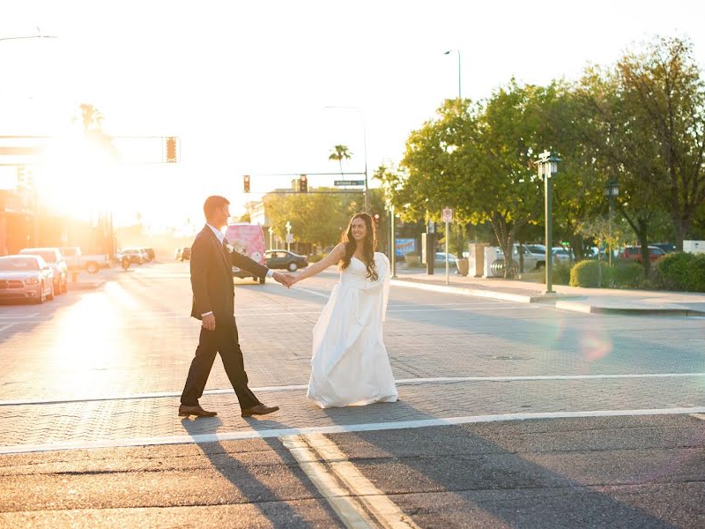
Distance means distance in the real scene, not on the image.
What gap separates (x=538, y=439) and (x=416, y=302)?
19574 millimetres

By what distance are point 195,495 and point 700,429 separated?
4.04m

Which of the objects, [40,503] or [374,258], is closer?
[40,503]

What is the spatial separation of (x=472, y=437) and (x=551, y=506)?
1925 millimetres

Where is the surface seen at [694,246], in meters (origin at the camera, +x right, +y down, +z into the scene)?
(11.40, -0.60, 31.31)

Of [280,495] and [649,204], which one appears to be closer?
[280,495]

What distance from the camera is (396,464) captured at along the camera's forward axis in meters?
6.24

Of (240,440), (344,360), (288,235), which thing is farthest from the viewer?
(288,235)

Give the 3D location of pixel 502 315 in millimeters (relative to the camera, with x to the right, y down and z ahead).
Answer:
(3420, 1153, 21417)

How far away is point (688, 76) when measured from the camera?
3427 cm

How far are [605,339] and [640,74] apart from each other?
72.8 feet

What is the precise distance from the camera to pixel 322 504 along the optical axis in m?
5.29

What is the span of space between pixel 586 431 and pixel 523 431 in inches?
19.2

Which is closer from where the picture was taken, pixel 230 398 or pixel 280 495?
pixel 280 495

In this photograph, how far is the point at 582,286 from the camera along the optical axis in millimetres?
33170

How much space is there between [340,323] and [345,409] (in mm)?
781

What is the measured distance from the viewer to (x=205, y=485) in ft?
18.9

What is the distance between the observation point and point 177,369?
38.5 ft

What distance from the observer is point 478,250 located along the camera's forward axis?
156 ft

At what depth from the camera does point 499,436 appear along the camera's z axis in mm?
7130

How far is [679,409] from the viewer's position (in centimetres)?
829

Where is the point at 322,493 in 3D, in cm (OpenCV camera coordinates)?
(-18, 134, 552)

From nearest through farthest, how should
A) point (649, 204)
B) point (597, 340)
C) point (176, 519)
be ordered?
point (176, 519) < point (597, 340) < point (649, 204)
